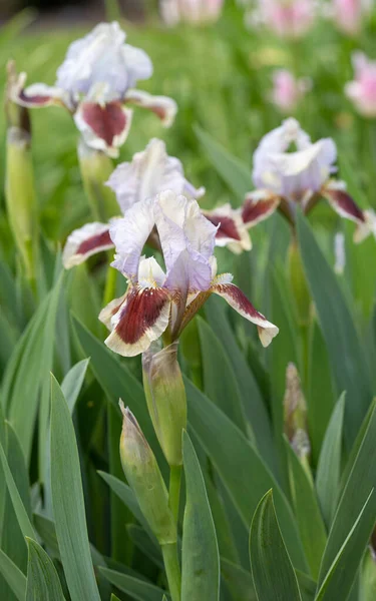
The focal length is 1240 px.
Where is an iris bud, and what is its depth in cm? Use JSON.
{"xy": [165, 399], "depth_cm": 41.2}
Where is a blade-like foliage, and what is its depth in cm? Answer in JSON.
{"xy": [271, 556], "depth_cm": 41.1}
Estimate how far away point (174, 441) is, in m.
0.42
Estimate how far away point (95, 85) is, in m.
0.58
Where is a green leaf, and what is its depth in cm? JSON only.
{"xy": [240, 468], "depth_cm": 46.8}
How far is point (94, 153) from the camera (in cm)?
57.2
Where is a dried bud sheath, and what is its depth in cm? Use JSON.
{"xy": [145, 479], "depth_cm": 40.8}
